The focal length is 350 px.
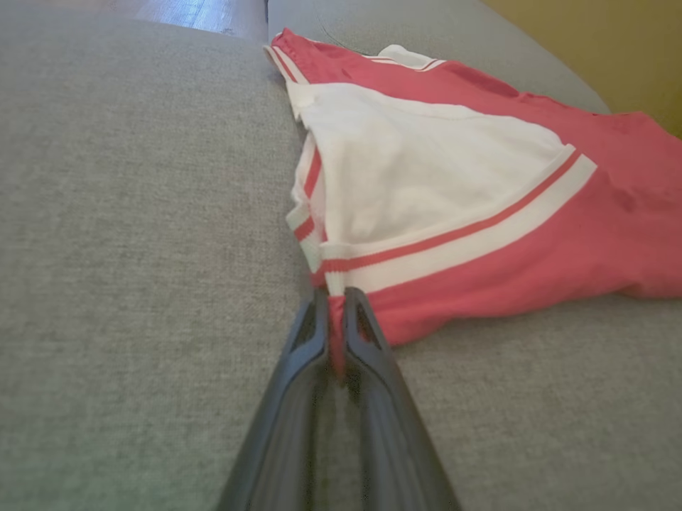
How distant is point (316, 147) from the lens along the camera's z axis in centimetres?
13.3

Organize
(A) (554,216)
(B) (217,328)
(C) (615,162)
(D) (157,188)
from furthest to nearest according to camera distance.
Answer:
(C) (615,162)
(A) (554,216)
(D) (157,188)
(B) (217,328)

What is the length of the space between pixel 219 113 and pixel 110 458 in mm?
135

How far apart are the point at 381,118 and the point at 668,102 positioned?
0.710m

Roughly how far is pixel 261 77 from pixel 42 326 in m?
0.163

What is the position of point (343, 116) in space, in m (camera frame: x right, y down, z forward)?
(0.001, -0.056, 0.141)

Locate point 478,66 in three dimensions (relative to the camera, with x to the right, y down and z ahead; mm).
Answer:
(190, -262, 488)

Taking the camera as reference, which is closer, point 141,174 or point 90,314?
point 90,314

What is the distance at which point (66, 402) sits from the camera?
7.0cm

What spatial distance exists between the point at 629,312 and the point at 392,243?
11.2cm

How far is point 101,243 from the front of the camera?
0.095 m

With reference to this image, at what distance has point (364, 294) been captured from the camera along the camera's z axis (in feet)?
0.324

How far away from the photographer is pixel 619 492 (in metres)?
0.094

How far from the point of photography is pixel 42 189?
0.330 ft

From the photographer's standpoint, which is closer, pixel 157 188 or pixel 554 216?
pixel 157 188

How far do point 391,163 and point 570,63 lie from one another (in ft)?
2.783

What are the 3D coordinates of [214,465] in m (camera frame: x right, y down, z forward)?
(-0.027, 0.045, 0.071)

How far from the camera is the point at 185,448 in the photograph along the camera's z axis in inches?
2.80

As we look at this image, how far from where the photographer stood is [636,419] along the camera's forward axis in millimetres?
111

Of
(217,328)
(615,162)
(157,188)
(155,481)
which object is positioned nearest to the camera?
(155,481)

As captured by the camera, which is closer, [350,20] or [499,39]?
[350,20]

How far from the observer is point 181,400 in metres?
0.076

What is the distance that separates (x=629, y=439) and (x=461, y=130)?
5.57 inches
